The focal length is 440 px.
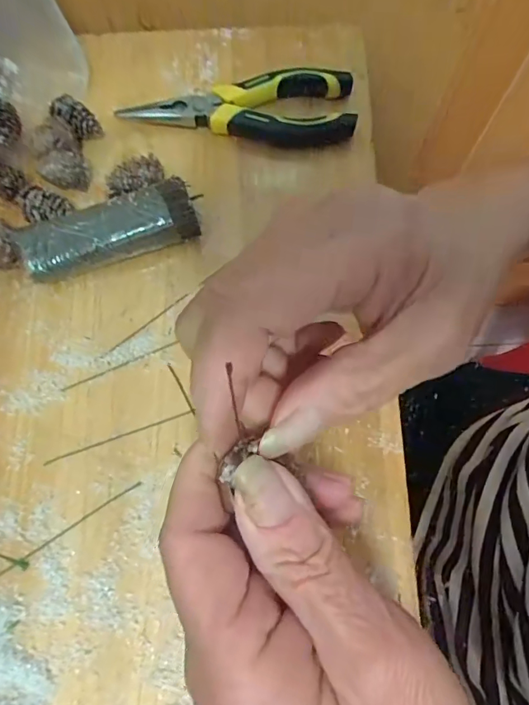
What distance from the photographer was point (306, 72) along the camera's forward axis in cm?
30.1

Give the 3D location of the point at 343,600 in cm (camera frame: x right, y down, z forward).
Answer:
(2.0, 6.3, 11.0)

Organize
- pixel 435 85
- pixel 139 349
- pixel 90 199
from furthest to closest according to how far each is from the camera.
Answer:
pixel 435 85, pixel 90 199, pixel 139 349

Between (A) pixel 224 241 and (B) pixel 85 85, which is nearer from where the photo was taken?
(A) pixel 224 241

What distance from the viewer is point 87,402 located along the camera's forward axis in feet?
0.835

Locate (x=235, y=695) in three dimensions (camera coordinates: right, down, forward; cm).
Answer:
(-0.7, 7.9, 9.9)

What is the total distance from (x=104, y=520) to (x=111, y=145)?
25.2 centimetres

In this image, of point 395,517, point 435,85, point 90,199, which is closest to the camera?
point 395,517

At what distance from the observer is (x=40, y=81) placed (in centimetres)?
30.7

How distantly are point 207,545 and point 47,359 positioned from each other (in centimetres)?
19.1

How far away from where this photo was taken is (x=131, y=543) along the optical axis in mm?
230

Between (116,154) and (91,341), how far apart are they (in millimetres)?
140

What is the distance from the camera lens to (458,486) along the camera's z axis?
1.087ft

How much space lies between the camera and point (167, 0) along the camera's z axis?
0.381 m

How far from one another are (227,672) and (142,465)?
15.3 cm

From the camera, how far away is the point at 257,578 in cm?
11.8

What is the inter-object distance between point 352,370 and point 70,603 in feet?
0.654

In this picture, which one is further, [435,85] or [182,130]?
[435,85]

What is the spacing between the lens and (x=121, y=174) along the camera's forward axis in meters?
0.281

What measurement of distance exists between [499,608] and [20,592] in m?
0.271

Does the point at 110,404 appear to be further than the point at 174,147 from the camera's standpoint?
No

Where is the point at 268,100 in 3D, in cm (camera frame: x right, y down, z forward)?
(0.3, -17.9, 31.7)

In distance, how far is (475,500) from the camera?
314mm
